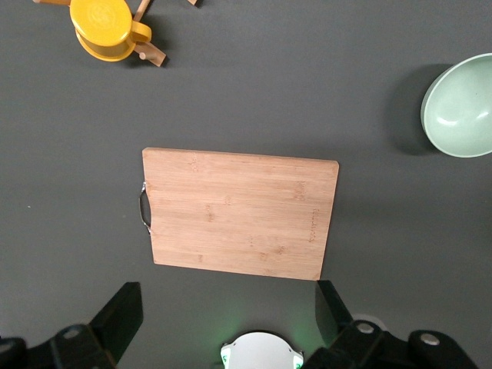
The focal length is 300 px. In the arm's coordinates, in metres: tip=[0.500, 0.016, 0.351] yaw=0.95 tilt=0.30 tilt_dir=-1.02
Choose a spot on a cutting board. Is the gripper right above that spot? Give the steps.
Cutting board: at (236, 213)
Spot straight below the gripper: (267, 148)
Gap right in the picture ≈ -0.054 m
Gap up in the picture ≈ -0.116 m
Picture right, in the arm's axes = (cos(yaw), sin(yaw)) = (cos(0.95), sin(0.95)) = (0.582, 0.813)
Picture up, in the arm's axes = (-sin(yaw), cos(yaw)) = (-0.813, 0.582)
Move = gap right × picture right + gap up × picture up = -0.054 × (0.582, 0.813) + (-0.116) × (-0.813, 0.582) = (0.063, -0.111) m
Goal = tip + move = (0.500, 0.016) + (0.063, -0.111) = (0.563, -0.095) m
Length of the move = √(0.063² + (-0.111)²) = 0.128 m
Lined up (within 0.02 m)? 0.128 ≥ 0.02, so no
